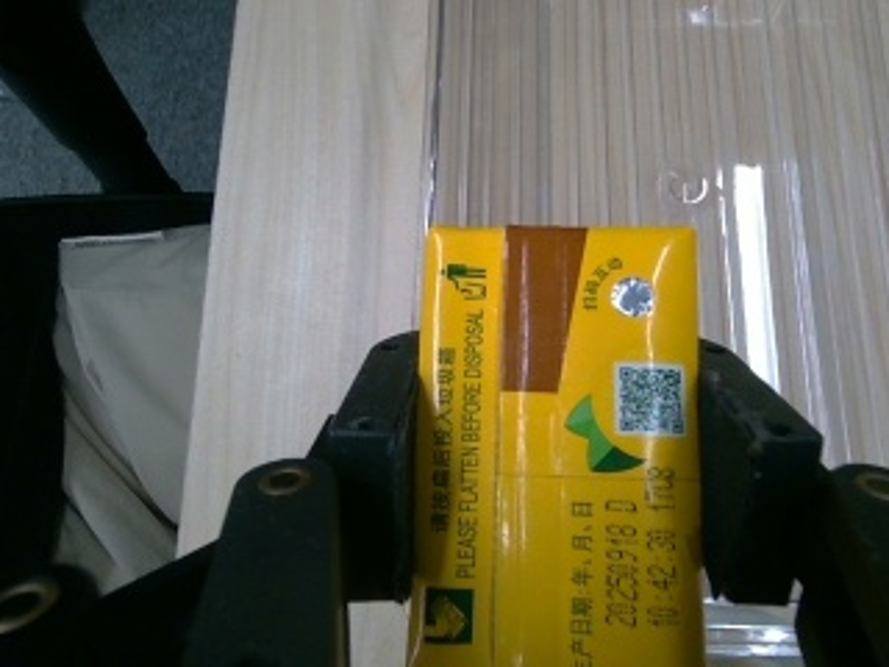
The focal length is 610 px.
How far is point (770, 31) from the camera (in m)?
0.223
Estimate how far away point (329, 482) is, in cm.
6.4
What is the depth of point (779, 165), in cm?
21.0
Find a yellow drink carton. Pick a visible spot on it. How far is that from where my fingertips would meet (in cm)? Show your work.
Where the fingertips would meet: at (533, 380), depth ≈ 11.2 cm
Yellow drink carton: at (557, 448), depth ≈ 7.0 cm
Forward = object depth − fingertip depth = 7.0 − 11.2 = -4.2 cm
Right of the fingertips ≈ -0.1 cm
Down from the fingertips ≈ 0.5 cm
Straight-line distance = √(forward² + right² + down²) = √((-4.2)² + (-0.1)² + 0.5²) = 4.2 cm
